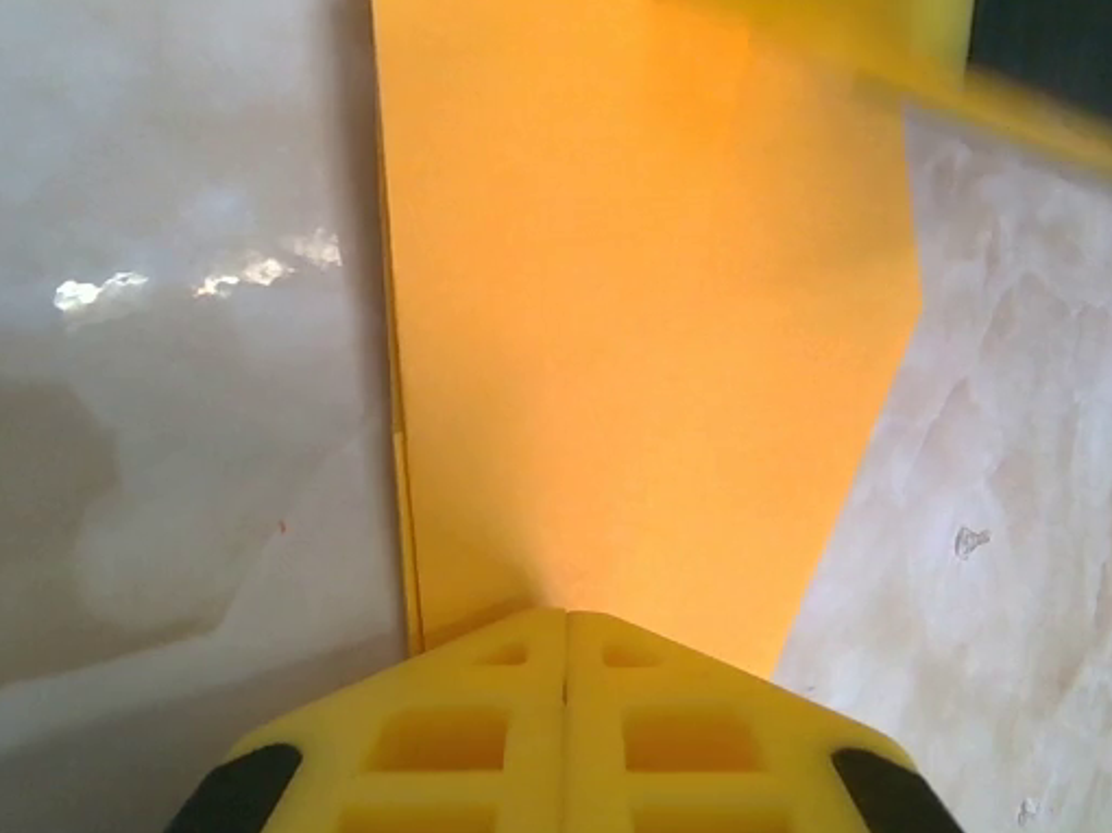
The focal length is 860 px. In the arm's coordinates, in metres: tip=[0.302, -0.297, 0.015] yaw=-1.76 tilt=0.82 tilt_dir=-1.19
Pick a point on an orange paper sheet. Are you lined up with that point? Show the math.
Orange paper sheet: at (653, 282)
Spot straight below the gripper: (549, 648)
Offset right in the image ~ 0.015 m
Offset up in the image ~ 0.040 m
Image right, in the arm's axes = (cos(yaw), sin(yaw)) = (cos(-1.76), sin(-1.76)) = (-0.188, -0.982)
Image up, in the arm's axes = (-sin(yaw), cos(yaw)) = (0.982, -0.188)
Move = offset right * image right + offset up * image up = 0.015 * (-0.188, -0.982) + 0.040 * (0.982, -0.188) = (0.036, -0.022) m
Goal = tip + move = (0.302, -0.297) + (0.036, -0.022) = (0.338, -0.319) m
Length of the move = sqrt(0.036**2 + (-0.022)**2) = 0.042 m
Lined up (within 0.02 m)? 0.042 >= 0.02, so no
